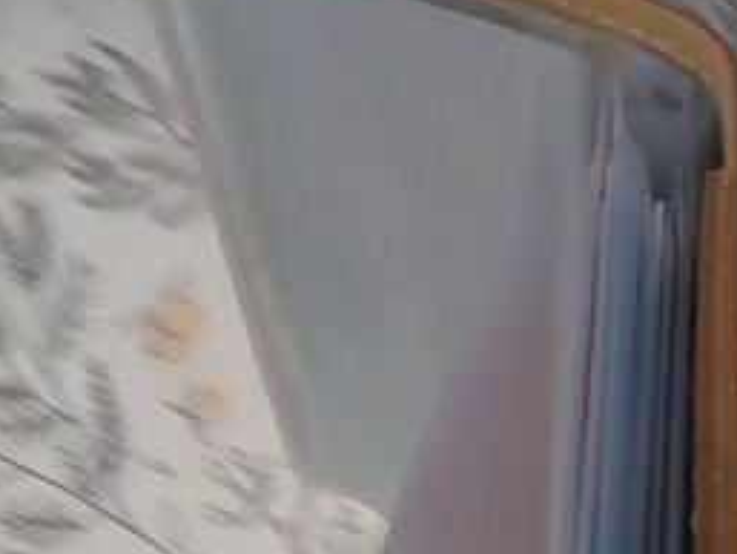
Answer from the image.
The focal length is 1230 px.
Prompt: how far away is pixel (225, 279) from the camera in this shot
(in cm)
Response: 27.3 cm

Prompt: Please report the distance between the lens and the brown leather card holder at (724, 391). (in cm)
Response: 7.9 cm

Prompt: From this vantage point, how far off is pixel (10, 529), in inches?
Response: 10.8 in

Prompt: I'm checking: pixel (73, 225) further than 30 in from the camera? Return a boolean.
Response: false

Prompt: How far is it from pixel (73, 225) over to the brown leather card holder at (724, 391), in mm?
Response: 225 mm

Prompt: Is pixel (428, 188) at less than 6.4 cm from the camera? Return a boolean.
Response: false

